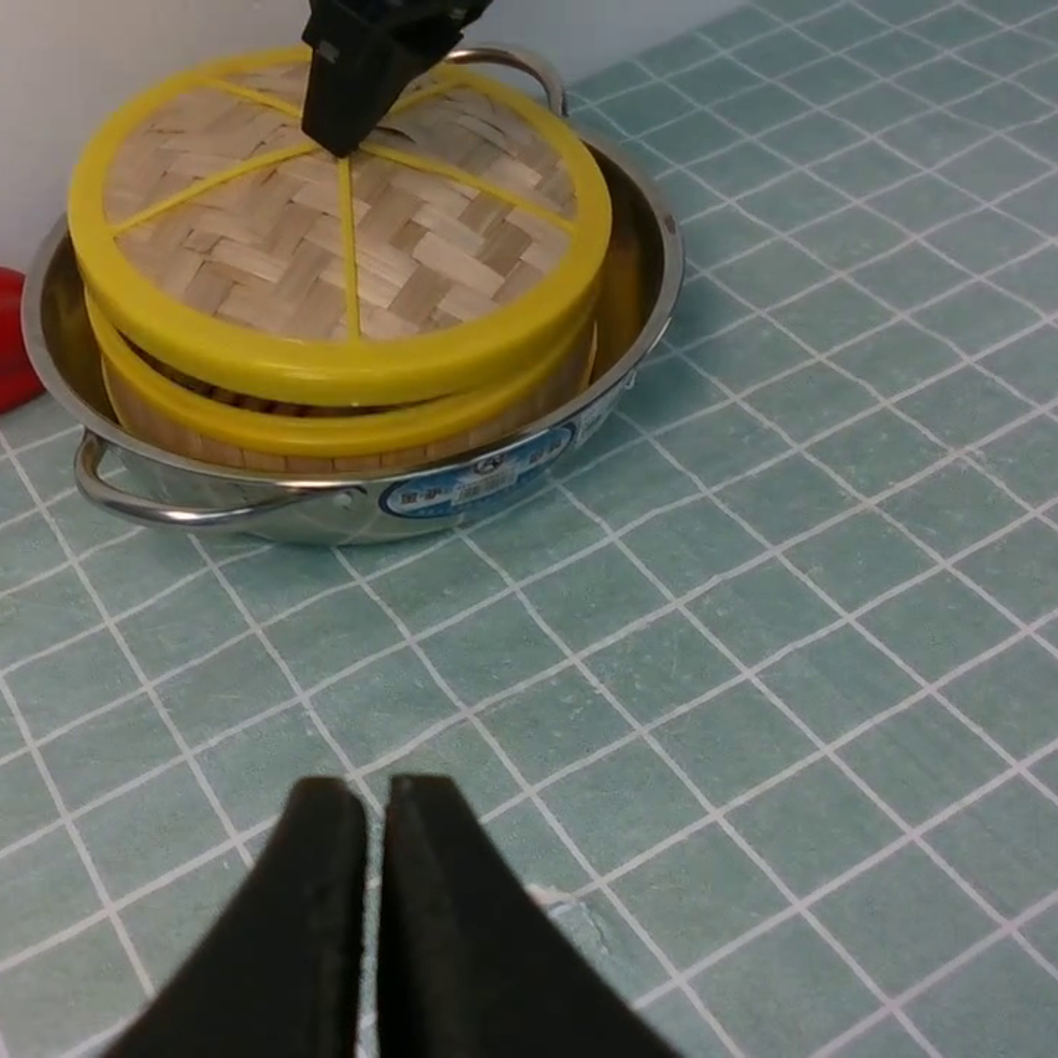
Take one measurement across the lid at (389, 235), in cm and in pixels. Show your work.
Real size ≈ 20.4 cm
Edge pixels: (71, 198), (601, 261)
Size in pixels = √((601 − 71)² + (261 − 198)²) = 534 px
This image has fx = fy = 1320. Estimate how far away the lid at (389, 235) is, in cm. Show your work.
Distance = focal length × real size / size in pixels = 1320 × 20.4 / 534 = 50.4 cm
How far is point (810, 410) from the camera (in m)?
0.581
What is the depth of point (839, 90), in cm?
76.3
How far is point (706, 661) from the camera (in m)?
0.490
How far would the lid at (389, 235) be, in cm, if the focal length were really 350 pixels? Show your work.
Distance = focal length × real size / size in pixels = 350 × 20.4 / 534 = 13.4 cm
